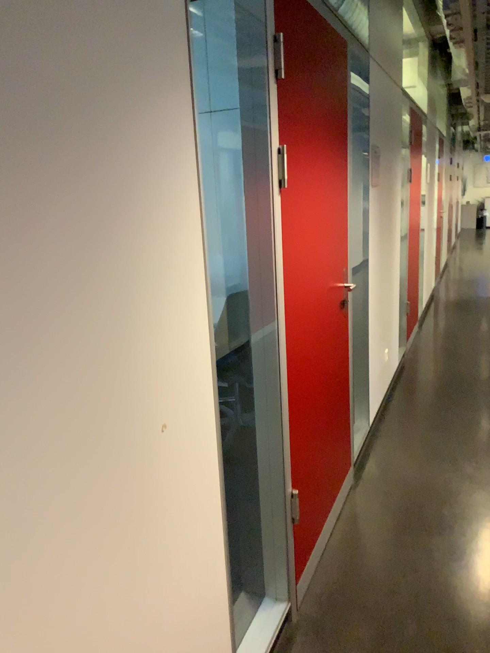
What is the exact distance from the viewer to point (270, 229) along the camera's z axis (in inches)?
65.0

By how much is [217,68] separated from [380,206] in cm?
199

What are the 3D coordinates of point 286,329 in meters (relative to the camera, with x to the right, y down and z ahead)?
(0.14, 0.03, 1.78)

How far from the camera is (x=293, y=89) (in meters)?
1.75

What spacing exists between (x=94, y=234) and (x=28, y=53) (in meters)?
0.26

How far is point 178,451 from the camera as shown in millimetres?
1141

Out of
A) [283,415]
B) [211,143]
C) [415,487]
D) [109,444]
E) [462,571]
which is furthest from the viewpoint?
[415,487]

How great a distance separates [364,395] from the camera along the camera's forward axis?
3.27 metres

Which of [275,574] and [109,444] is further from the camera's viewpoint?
[275,574]

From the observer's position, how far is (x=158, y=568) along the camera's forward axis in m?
1.08

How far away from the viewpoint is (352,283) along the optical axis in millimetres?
3070

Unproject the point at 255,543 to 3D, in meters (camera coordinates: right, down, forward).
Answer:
(0.04, 0.88, 2.12)

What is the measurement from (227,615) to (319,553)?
874 mm

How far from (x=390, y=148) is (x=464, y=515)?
2212 millimetres

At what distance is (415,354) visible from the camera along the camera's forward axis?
190 inches

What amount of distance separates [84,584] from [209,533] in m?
0.49

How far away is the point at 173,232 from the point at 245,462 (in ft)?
3.46

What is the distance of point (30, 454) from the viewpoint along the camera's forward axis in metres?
0.75

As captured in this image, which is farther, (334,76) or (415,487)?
(415,487)

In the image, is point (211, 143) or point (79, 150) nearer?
point (79, 150)

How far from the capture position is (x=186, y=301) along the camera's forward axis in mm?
1141

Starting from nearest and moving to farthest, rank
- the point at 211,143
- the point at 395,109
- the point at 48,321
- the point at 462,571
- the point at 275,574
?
the point at 48,321
the point at 211,143
the point at 275,574
the point at 462,571
the point at 395,109

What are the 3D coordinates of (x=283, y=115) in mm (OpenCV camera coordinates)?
(123, -639, 1689)
